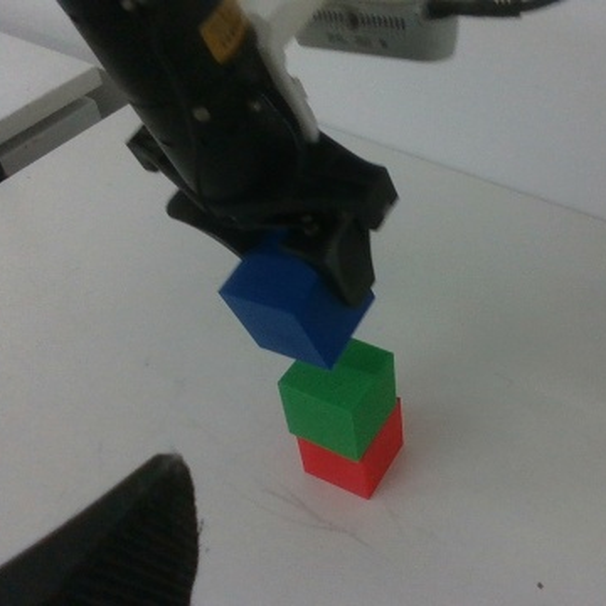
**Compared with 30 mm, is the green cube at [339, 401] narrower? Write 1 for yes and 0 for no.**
0

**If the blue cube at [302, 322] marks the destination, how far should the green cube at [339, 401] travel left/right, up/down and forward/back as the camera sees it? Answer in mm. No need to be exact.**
13 mm left / 47 mm up / 71 mm back

